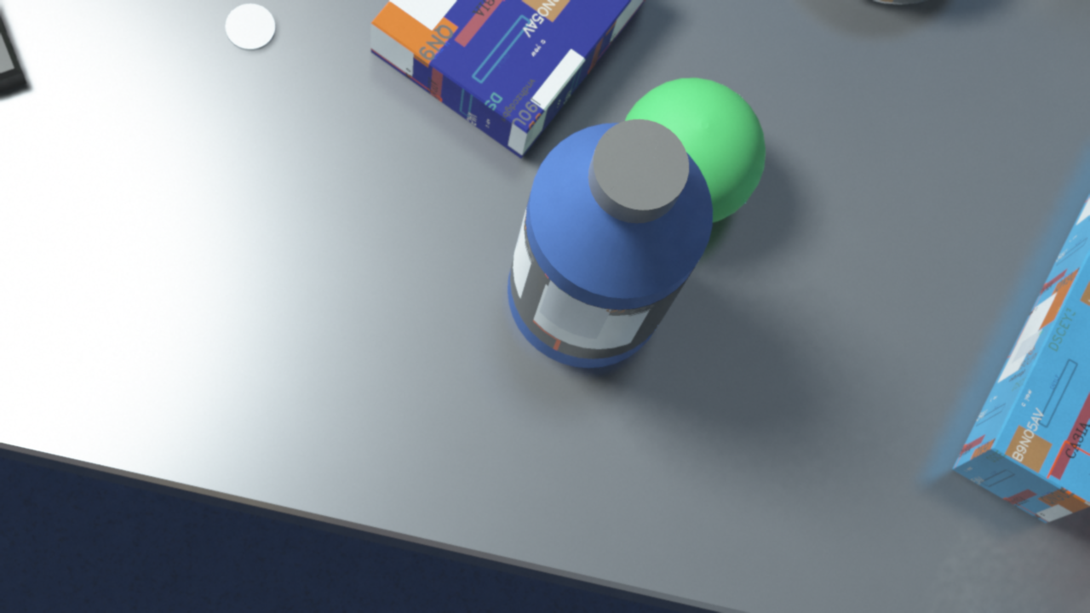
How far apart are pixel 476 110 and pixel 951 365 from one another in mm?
212

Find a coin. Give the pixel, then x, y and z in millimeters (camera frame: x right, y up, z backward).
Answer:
(250,27), at (-117, 111, -671)

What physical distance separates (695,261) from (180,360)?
8.09 inches

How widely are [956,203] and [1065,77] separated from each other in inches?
3.02

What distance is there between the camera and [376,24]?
64.8 centimetres

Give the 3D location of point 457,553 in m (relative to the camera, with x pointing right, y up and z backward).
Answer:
(-0.033, -0.093, -0.632)

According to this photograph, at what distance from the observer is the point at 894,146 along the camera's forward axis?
687 millimetres

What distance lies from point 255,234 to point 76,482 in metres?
0.96

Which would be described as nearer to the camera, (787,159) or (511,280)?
(511,280)

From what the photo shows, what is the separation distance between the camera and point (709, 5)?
69.6cm

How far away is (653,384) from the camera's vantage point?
650mm

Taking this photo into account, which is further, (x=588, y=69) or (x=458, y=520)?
(x=588, y=69)

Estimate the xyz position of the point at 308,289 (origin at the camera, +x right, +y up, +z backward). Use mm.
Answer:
(-91, 6, -647)

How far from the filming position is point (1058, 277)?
2.156 feet

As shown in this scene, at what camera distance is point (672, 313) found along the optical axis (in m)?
0.66

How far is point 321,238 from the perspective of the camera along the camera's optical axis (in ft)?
2.14

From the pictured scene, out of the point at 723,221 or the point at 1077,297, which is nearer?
the point at 1077,297

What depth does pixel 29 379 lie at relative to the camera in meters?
0.63
